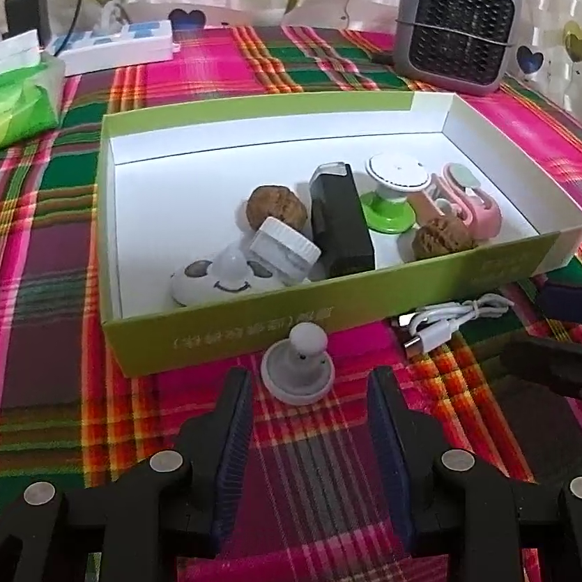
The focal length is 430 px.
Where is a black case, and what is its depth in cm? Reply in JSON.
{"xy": [341, 232], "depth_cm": 17.8}
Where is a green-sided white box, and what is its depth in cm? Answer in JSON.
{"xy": [240, 333], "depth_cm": 15.0}
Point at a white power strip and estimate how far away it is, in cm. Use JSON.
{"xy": [118, 44], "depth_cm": 34.0}
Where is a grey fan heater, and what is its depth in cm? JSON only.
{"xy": [460, 23], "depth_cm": 33.9}
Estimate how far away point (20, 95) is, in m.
0.232
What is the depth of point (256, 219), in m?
0.191
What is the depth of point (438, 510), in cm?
6.9
